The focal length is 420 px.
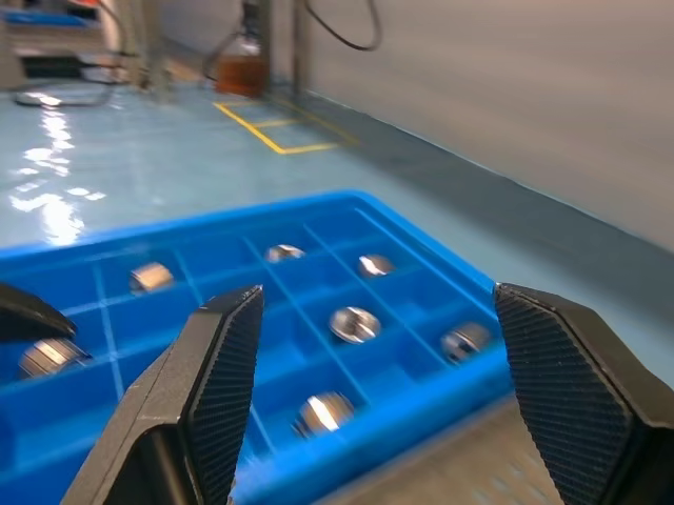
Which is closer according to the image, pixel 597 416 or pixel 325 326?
pixel 597 416

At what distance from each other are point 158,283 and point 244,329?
234 mm

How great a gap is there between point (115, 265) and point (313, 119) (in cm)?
59.3

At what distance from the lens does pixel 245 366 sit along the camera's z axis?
87mm

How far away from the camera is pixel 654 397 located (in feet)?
0.199

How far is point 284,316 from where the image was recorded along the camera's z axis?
0.899 ft

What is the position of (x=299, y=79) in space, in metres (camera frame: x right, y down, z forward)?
(-0.070, -0.408, 0.977)

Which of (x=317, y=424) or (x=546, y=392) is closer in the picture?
(x=546, y=392)

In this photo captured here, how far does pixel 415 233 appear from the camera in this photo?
1.074ft

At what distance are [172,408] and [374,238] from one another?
0.295 metres

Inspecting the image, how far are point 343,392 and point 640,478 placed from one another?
0.594ft

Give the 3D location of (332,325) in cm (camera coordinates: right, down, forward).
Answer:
(0.2, 5.0, 28.3)

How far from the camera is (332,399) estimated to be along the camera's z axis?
22.5cm

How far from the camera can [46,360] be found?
9.03 inches

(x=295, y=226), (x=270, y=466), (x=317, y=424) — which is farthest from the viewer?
(x=295, y=226)

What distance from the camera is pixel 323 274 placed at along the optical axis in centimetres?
32.6

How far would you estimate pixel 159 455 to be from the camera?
59 millimetres

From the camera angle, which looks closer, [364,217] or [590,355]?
[590,355]

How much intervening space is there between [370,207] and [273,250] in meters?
0.093

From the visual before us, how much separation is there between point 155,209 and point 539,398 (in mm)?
445

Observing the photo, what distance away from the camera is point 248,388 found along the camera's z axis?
0.087 metres

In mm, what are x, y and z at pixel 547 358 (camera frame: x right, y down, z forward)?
(42, 21, 80)

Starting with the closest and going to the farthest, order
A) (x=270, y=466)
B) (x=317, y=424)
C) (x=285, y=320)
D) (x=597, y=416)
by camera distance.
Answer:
(x=597, y=416) < (x=270, y=466) < (x=317, y=424) < (x=285, y=320)
